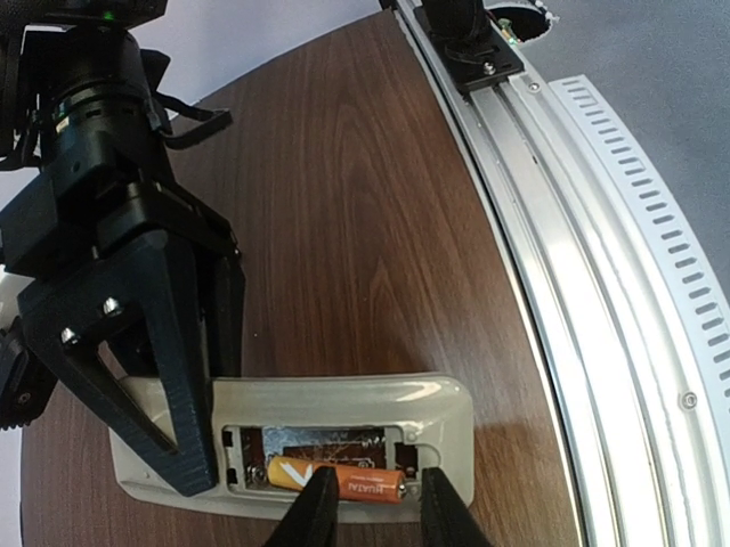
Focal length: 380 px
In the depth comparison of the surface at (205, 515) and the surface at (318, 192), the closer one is the surface at (205, 515).
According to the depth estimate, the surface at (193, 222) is five inches from the camera.
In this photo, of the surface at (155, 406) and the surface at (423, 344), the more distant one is the surface at (423, 344).
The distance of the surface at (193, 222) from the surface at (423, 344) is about six inches.
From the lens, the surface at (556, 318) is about nine inches away.
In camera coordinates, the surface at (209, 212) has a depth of six inches.
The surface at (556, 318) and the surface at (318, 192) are nine inches apart.
